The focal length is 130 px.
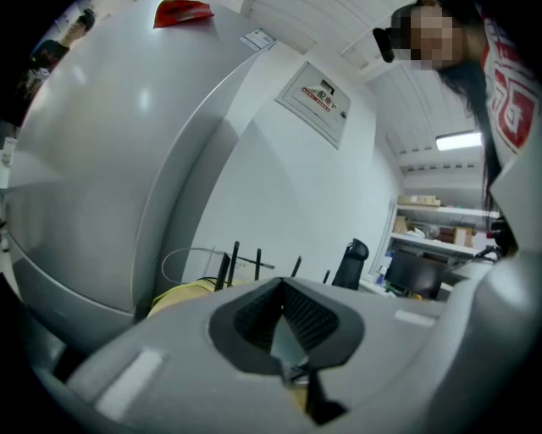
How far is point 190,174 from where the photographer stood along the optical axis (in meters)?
0.57

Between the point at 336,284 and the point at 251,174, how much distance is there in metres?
0.97

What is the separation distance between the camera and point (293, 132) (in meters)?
0.55

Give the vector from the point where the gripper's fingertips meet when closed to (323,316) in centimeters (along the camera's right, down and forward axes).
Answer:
(1.9, 0.3, -5.3)

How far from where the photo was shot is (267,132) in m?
0.51

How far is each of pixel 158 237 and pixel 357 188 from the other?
1105 millimetres

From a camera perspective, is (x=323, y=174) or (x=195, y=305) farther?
(x=323, y=174)

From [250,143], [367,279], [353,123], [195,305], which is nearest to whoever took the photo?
[195,305]

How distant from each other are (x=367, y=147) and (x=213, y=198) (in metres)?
1.11

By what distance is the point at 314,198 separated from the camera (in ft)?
2.08

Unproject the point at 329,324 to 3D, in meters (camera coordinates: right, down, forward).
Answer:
(0.029, 0.057, 0.051)

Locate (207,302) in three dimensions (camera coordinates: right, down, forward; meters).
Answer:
(-0.040, 0.052, 0.062)

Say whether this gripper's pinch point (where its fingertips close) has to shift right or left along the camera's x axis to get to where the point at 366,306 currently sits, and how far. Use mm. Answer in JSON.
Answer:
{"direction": "right", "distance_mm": 42}

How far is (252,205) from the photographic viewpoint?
527 millimetres

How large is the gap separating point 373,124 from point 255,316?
4.836ft

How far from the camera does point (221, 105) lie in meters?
0.32

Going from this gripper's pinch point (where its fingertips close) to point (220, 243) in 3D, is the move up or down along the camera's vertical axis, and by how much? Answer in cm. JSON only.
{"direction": "down", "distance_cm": 6.9}

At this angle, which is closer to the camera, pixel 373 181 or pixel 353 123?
pixel 353 123

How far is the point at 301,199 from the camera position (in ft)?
1.99

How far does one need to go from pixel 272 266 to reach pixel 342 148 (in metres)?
0.79

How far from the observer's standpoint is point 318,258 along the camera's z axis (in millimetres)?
686

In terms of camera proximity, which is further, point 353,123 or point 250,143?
point 353,123

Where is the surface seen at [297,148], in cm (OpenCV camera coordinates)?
(11.3, -31.6, 57.1)

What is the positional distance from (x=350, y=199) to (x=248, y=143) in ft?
2.20

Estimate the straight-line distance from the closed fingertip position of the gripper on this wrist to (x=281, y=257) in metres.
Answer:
0.52

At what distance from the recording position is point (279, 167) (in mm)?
550

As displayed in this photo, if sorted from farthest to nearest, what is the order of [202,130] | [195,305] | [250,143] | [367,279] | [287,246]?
[367,279], [287,246], [250,143], [202,130], [195,305]
